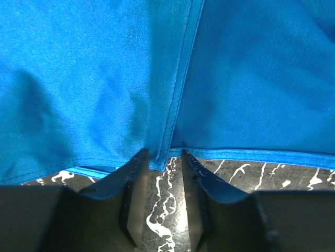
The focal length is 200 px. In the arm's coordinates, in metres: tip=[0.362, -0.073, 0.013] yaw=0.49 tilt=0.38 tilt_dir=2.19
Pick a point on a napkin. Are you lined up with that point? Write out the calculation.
Napkin: at (94, 79)
Going straight down, the gripper lands at: (166, 154)
Offset right in the picture: about -0.042 m
Offset up in the picture: about 0.055 m
Picture right, in the arm's axes = (cos(yaw), sin(yaw)) = (cos(0.49), sin(0.49)) = (0.882, 0.471)
Picture up, in the arm's axes = (-sin(yaw), cos(yaw)) = (-0.471, 0.882)
Move = offset right * picture right + offset up * picture up = -0.042 * (0.882, 0.471) + 0.055 * (-0.471, 0.882) = (-0.063, 0.029) m
Goal = tip + move = (0.362, -0.073) + (-0.063, 0.029) = (0.299, -0.044) m
Distance to move = sqrt((-0.063)^2 + 0.029^2) = 0.069 m
Lined up (within 0.02 m)? 0.069 >= 0.02, so no
